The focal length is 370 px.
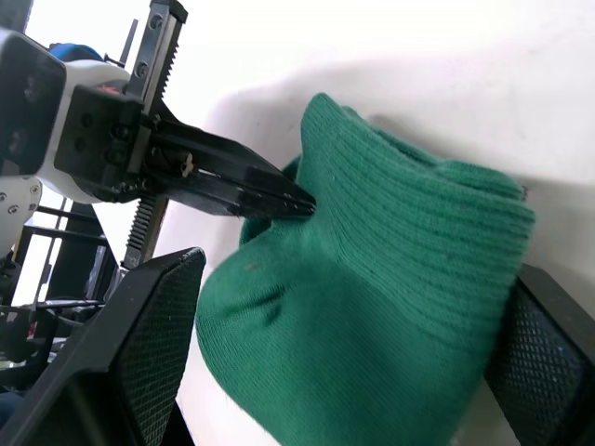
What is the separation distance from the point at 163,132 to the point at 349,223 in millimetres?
95

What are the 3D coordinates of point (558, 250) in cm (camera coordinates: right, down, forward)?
(6.0, 0.7, 8.2)

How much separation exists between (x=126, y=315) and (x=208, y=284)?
8.1cm

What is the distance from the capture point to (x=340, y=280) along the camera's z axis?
0.12 meters

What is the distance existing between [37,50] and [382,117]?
0.400ft

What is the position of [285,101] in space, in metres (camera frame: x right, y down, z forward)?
(-0.007, -0.067, 0.204)

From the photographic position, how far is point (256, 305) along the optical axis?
128mm

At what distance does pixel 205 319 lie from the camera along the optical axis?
134mm

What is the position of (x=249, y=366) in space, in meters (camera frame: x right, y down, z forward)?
(-0.016, 0.048, 0.120)

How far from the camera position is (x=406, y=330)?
86mm

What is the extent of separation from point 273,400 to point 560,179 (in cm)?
9.8

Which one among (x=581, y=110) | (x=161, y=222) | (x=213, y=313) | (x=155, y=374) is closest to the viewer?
(x=155, y=374)

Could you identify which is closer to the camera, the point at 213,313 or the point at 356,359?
the point at 356,359

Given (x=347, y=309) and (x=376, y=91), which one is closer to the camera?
(x=347, y=309)

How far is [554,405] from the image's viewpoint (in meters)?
0.06

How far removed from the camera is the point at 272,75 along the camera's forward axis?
220 mm

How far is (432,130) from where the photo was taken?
12.2 cm

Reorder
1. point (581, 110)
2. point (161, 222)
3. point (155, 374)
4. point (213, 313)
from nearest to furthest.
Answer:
point (155, 374)
point (581, 110)
point (213, 313)
point (161, 222)

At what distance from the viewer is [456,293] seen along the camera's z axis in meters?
0.08

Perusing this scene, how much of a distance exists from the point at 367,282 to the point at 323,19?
15.1 cm

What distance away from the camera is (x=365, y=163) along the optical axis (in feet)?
0.34

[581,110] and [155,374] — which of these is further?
[581,110]

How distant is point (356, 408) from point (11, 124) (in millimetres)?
136
